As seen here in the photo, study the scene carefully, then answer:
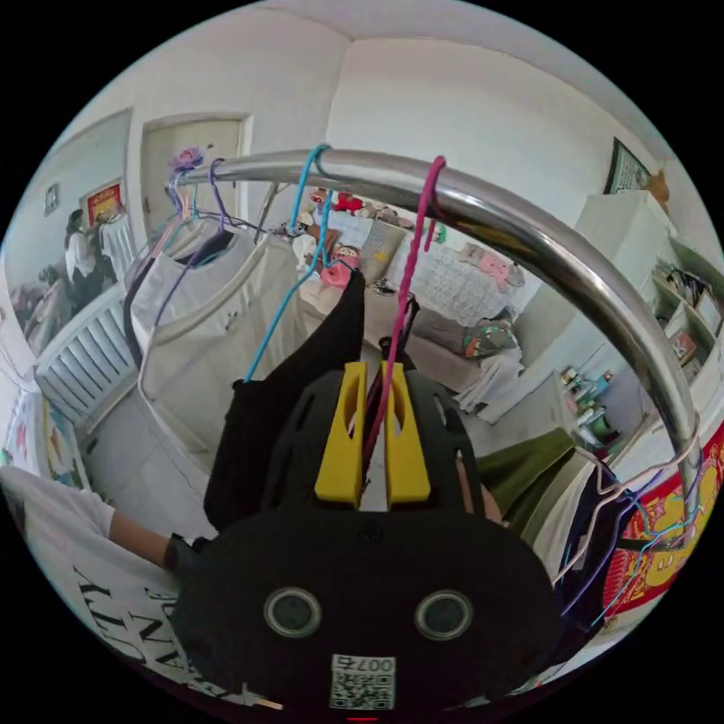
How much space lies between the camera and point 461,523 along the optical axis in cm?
4.4

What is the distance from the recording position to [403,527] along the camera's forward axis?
0.045 m

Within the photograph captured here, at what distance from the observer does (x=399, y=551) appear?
40 millimetres
